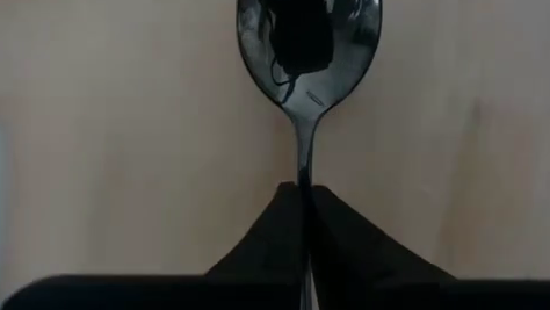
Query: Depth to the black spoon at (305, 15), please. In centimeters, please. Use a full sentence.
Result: The distance from the camera to the black spoon at (305, 15) is 9.8 centimeters.
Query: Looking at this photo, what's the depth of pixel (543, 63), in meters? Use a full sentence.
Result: The range from the camera to pixel (543, 63) is 0.113 meters.
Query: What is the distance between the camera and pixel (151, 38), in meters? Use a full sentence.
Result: Pixel (151, 38) lies at roughly 0.130 meters from the camera.
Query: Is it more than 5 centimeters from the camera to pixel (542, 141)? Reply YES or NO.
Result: YES
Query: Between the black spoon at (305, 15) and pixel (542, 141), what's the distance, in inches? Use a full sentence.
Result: The Euclidean distance from the black spoon at (305, 15) to pixel (542, 141) measures 3.2 inches.
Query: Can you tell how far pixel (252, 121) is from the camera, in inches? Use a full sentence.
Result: The camera sees pixel (252, 121) at a depth of 5.0 inches.
